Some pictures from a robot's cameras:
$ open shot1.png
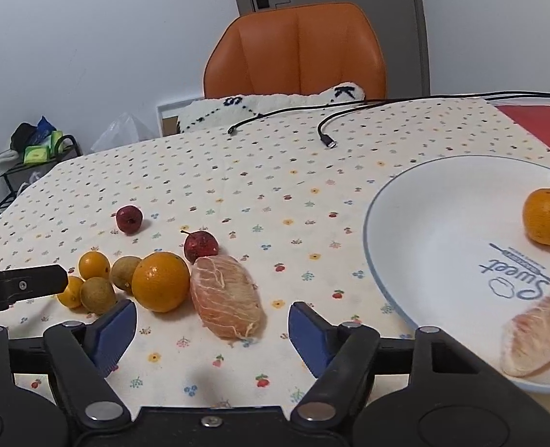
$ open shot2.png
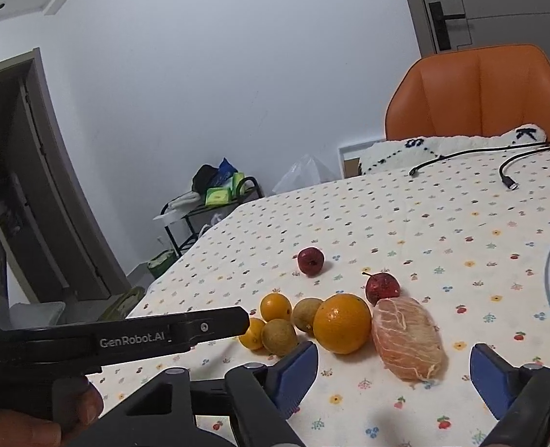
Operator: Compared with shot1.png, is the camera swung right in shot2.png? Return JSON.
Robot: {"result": "no"}
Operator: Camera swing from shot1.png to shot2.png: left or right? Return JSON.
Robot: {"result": "left"}
